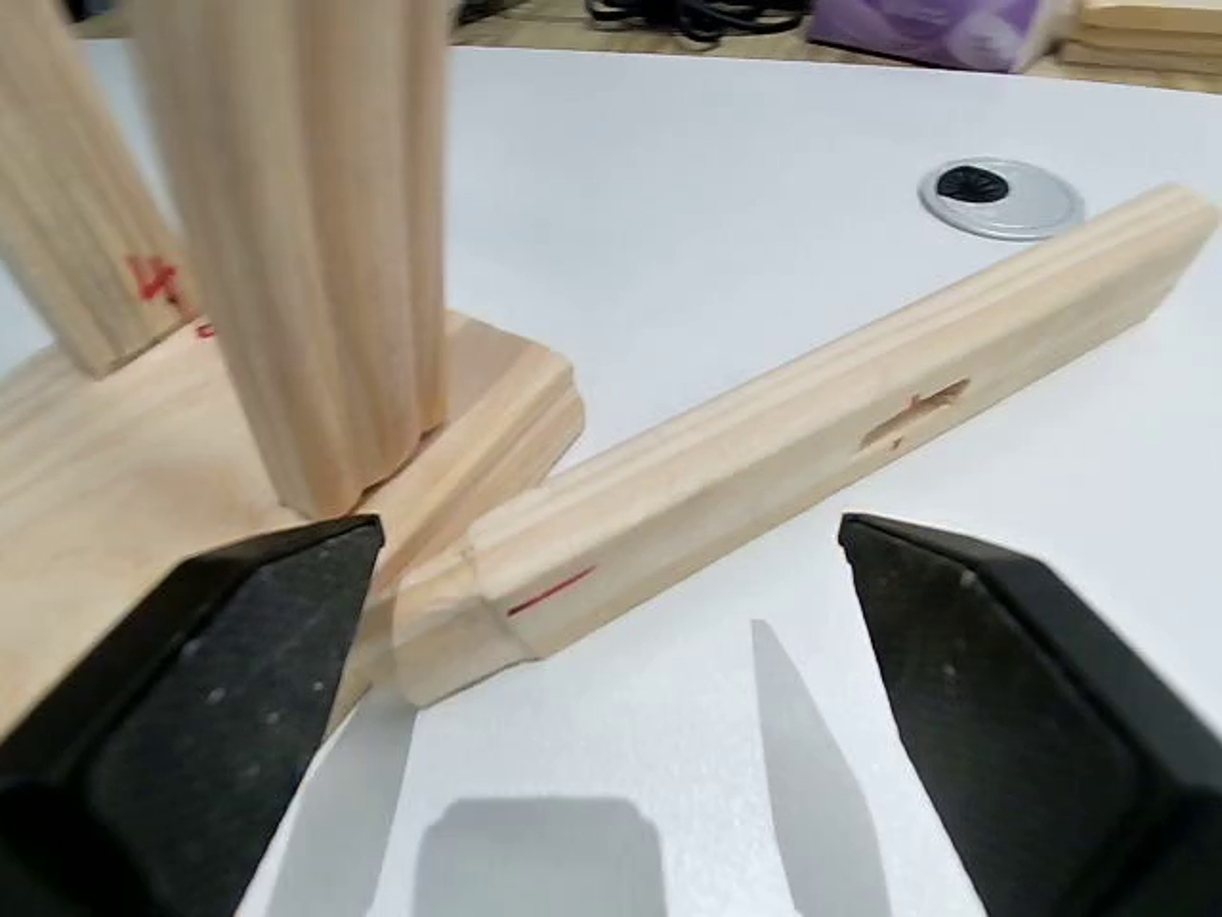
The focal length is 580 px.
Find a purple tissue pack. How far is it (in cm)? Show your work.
Pixel: (999, 37)
Opposite edges: (808, 36), (1053, 36)
Size in the image = 1053 − 808 = 245 px
Actual size ≈ 12.9 cm
Distance = focal length × actual size ÷ size in the image = 580 × 12.9 ÷ 245 = 30.5 cm
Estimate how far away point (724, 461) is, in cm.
12.5
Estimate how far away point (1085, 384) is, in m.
0.175
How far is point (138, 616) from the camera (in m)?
0.061
